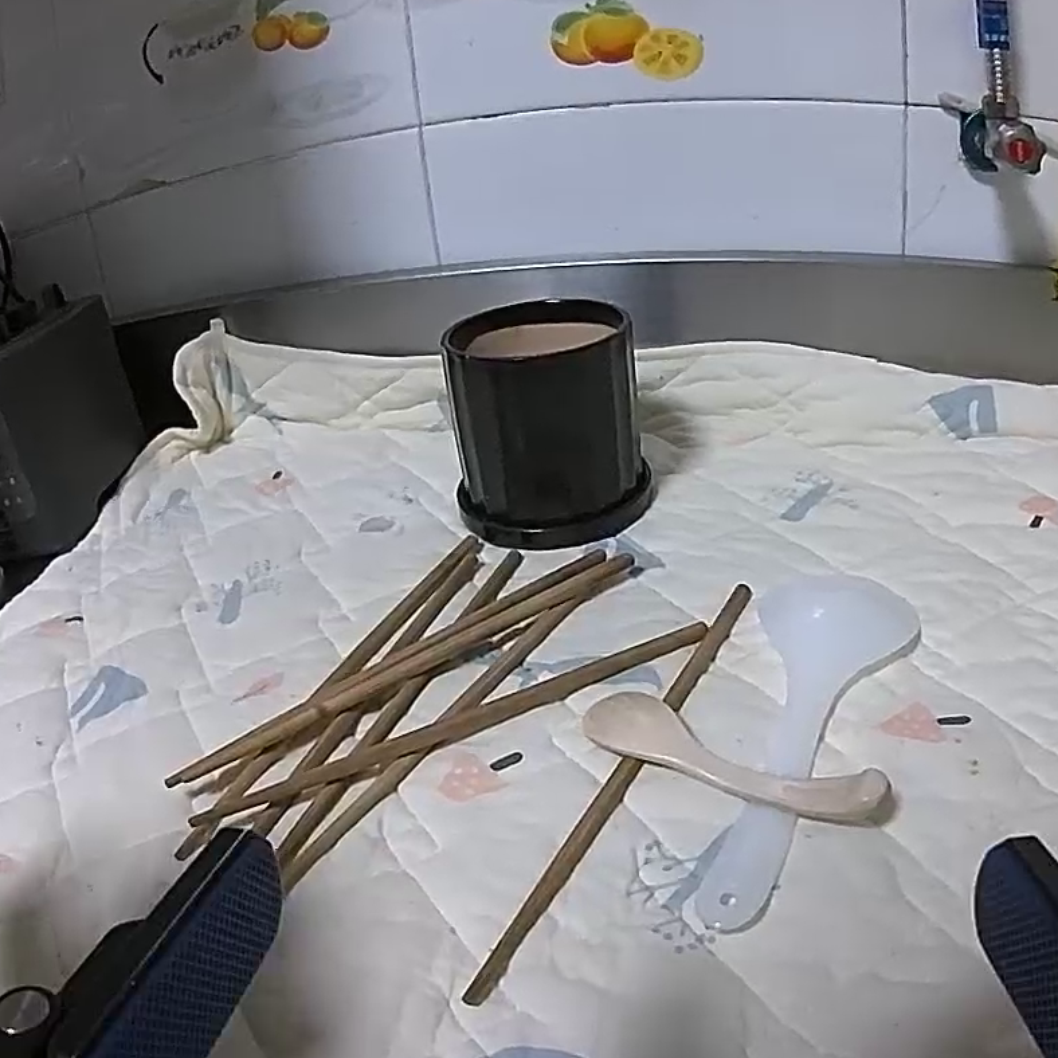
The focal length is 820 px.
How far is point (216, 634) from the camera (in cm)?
39.9
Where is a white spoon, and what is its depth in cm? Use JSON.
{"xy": [831, 629], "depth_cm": 37.1}
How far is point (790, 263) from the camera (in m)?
0.508
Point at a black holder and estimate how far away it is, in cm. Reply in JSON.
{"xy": [540, 375], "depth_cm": 39.1}
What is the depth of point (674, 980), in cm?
23.5
